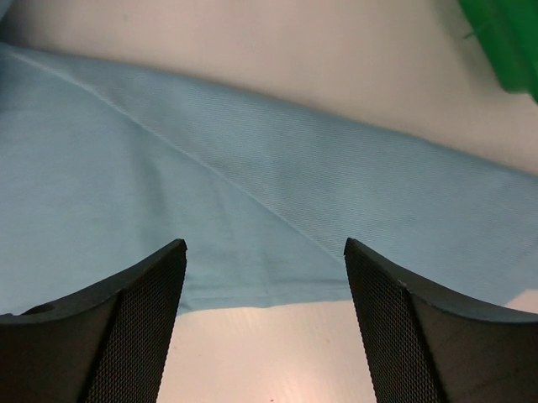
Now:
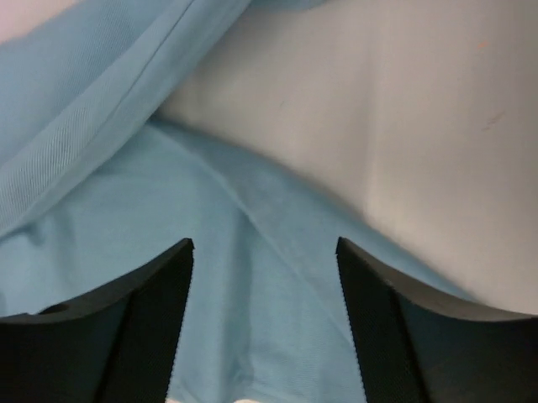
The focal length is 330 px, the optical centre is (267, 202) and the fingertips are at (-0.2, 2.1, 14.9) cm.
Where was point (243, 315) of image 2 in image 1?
[162, 222]
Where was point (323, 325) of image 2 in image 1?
[253, 210]
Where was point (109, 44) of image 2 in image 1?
out of view
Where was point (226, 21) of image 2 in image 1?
out of view
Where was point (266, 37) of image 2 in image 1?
out of view
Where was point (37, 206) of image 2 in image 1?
out of view
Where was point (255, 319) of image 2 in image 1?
[183, 227]
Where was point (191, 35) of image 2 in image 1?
out of view
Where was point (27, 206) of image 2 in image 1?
out of view
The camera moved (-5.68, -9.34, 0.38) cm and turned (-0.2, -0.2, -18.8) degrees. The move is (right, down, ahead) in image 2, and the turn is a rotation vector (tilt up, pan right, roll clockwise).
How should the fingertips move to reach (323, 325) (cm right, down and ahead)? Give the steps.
Match in image 1: (253, 210)
Lens distortion: small
Without the rotation = (253, 210) rotated by (0.2, 0.2, 18.8) degrees = (252, 204)
Parallax in y = 204 - 325 = -121 px
Pixels from centre = 204 - 202 = 2 px
Depth = (focal length × move down - pixels from centre × move ahead) / parallax = (330 × (-9.34) - 2 × 0.38) / (-121) = (-3082.2 - 0.76) / (-121) = -3082.96 / (-121) = 25.5 cm
Right of the camera = (x - centre x) × depth / focal length = (323 - 267) × 25.5 / 330 = 4.3 cm
Down from the camera = (y - centre y) × depth / focal length = (325 - 202) × 25.5 / 330 = 9.5 cm
Offset = (right, down, depth) - fingertips = (4.3, 9.5, 25.5) - (-0.2, 2.1, 14.9) = (4.5, 7.4, 10.6) cm
Would closing now pinch that exact spot? no
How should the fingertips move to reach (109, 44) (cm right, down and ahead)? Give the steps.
Match in image 1: out of view, so can't triangulate
Estimated depth ≈ 24.8 cm
Right of the camera ≈ -12.0 cm
Down from the camera ≈ -12.1 cm
Offset = (right, down, depth) - fingertips = (-12.0, -12.1, 24.8) - (-0.2, 2.1, 14.9) = (-11.8, -14.2, 9.9) cm
Would closing now pinch that exact spot? no
